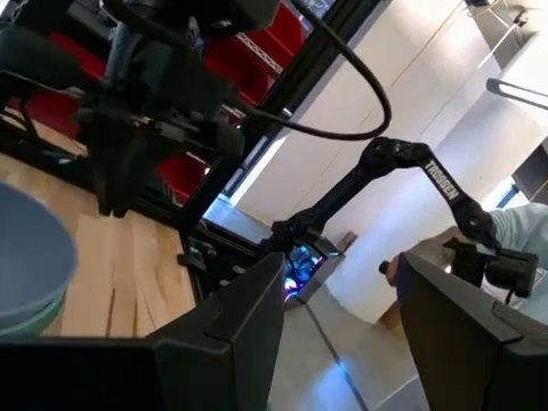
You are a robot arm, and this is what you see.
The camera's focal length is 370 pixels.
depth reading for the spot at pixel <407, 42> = 3.138 metres
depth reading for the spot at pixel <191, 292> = 0.630 metres
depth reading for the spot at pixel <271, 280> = 0.084 metres
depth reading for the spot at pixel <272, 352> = 0.086 metres
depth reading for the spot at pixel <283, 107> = 0.739 metres
